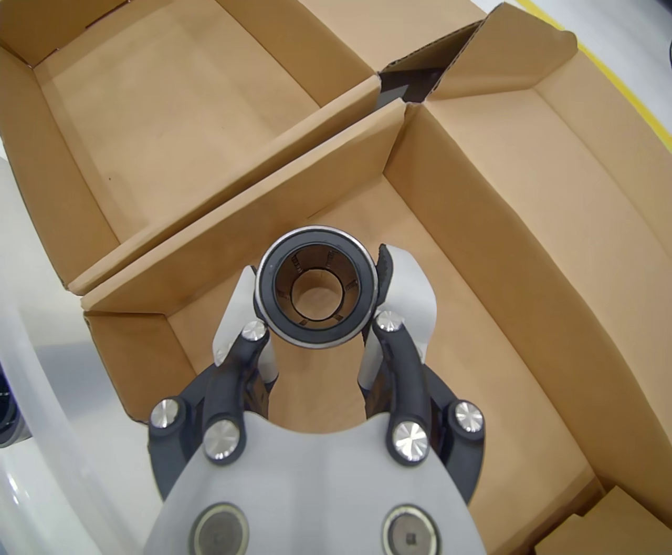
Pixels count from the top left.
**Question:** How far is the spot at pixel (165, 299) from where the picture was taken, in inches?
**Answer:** Approx. 6.7 inches.

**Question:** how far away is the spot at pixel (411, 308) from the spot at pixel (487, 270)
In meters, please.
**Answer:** Approx. 0.102 meters.

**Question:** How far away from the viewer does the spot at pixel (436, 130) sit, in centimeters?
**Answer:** Approx. 14.2 centimeters.

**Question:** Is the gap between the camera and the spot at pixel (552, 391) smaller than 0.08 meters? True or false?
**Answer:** False.

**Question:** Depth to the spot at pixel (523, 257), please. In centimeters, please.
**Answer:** Approx. 13.7 centimeters.

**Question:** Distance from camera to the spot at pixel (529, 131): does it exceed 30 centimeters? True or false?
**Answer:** False.

